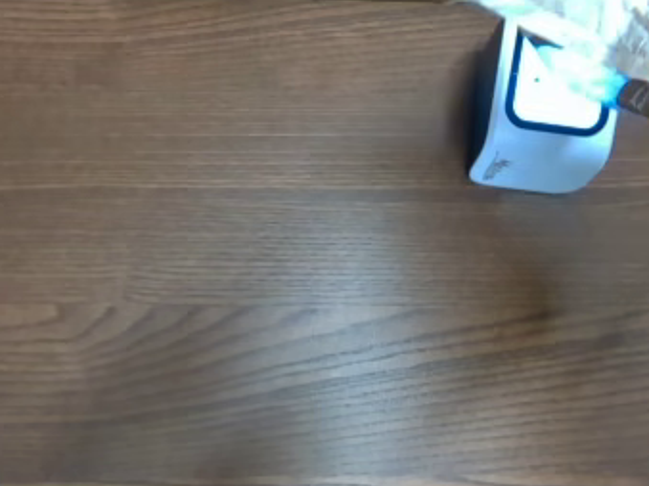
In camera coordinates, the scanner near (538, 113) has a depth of 43 cm.
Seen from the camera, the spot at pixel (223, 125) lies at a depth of 49 cm.
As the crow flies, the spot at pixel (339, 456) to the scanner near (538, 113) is 28 cm.
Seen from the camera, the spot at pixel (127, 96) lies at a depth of 49 cm.
